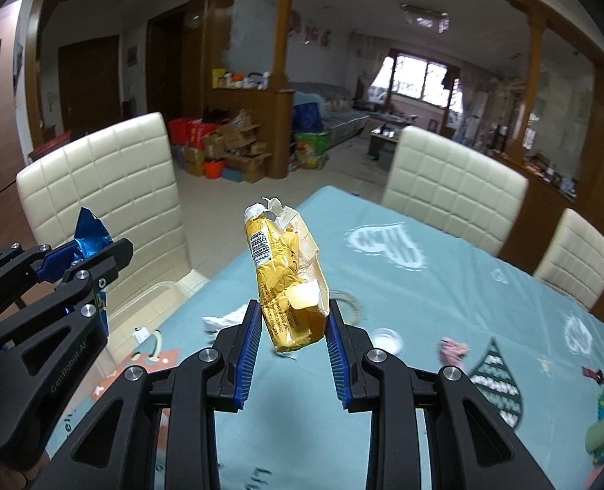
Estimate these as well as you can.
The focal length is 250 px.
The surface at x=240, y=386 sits 68 millimetres from the camera.
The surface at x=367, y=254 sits 444 millimetres from the camera.
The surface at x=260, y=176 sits 2324 millimetres from the camera.
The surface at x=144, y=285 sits 616 millimetres from the camera.
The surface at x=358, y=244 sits 465 millimetres from the camera.
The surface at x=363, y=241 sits 474 millimetres from the camera.
